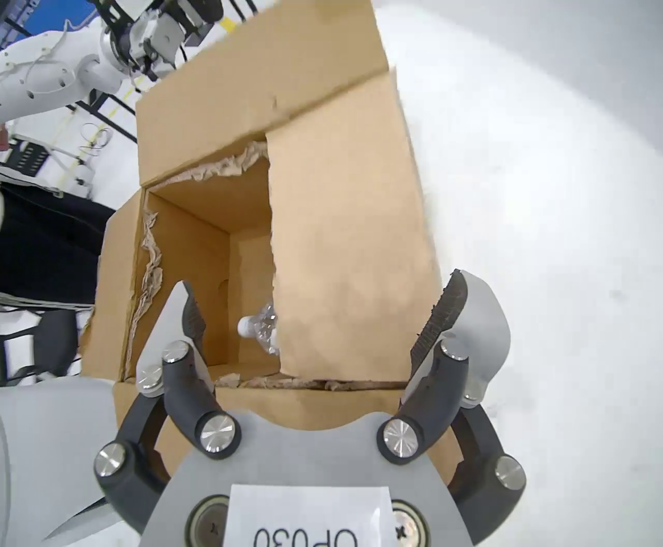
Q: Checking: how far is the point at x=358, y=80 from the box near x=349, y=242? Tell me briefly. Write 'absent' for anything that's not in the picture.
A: Estimated: 143 millimetres.
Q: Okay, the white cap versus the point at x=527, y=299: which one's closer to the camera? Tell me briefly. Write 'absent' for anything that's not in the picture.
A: The point at x=527, y=299 sits closer.
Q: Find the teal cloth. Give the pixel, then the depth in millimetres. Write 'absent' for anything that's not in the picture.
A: absent
